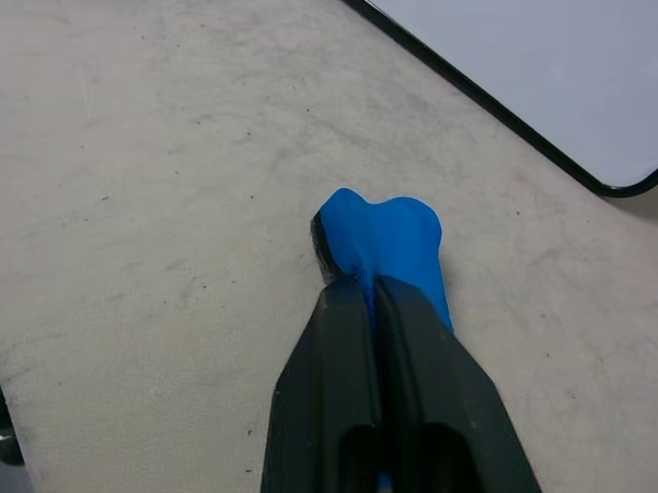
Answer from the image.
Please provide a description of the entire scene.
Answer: A dark gripper extends from the bottom of the view and holds a blue object with a black side between its fingers. Beneath it is a pale, off-white surface marked with faint smudges and small dark specks. A white panel with a black border and a rounded corner is partly visible at the upper right.
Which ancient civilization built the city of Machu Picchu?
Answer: The Inca civilization
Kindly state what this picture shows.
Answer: The picture shows a dark gripper holding a blue and black object above a pale, speckled surface, near a white panel with a black edge.
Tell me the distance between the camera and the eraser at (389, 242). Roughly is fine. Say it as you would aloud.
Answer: eleven centimetres
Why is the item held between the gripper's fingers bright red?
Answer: The held item is blue, not red.
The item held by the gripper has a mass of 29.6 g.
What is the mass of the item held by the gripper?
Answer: 29.6 g
